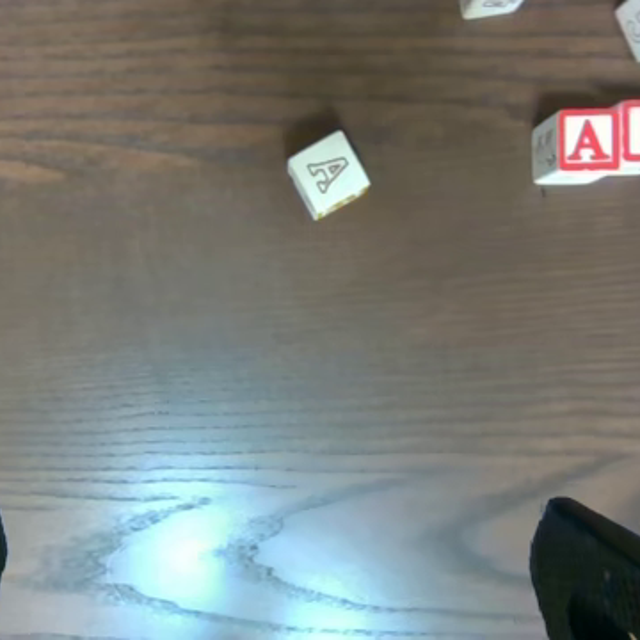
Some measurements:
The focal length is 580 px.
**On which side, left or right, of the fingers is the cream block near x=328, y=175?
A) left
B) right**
B)

